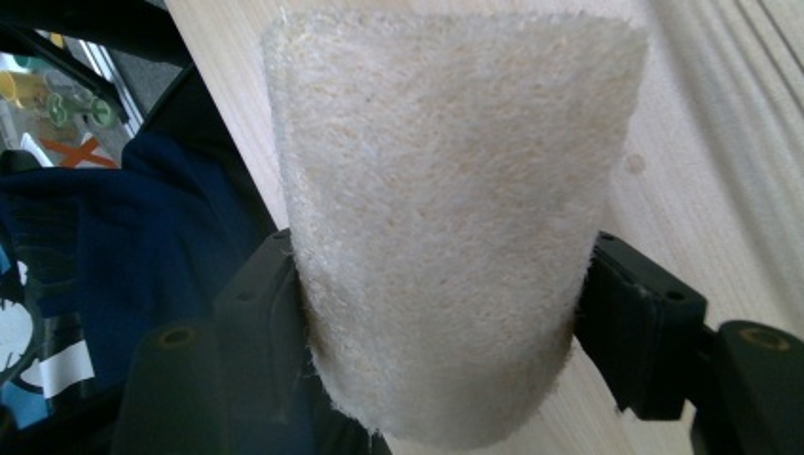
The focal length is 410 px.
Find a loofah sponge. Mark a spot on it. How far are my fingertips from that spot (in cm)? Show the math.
Where the fingertips would meet: pixel (433, 251), depth ≈ 11.2 cm
Loofah sponge: pixel (450, 118), depth ≈ 5.2 cm
Ahead = object depth - fingertip depth = 5.2 - 11.2 = -6.0 cm
Right of the fingertips ≈ -0.3 cm
Down from the fingertips ≈ -2.0 cm
Distance = sqrt(ahead^2 + right^2 + down^2) = sqrt((-6.0)^2 + (-0.3)^2 + (-2.0)^2) = 6.3 cm
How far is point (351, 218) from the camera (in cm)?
6.2
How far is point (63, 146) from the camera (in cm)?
124.0
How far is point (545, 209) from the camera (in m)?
0.061
